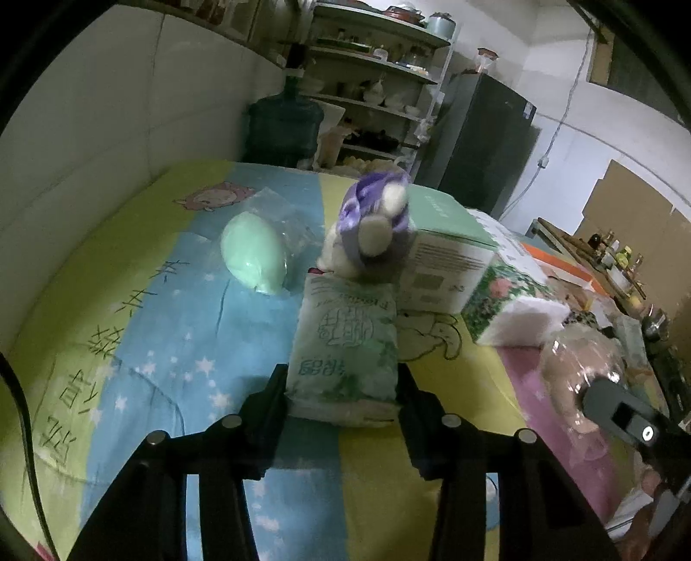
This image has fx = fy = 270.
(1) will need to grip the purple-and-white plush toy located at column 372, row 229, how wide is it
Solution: 40 mm
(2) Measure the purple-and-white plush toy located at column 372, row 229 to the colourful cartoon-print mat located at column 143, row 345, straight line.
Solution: 140 mm
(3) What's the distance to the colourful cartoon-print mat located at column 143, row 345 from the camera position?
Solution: 118 mm
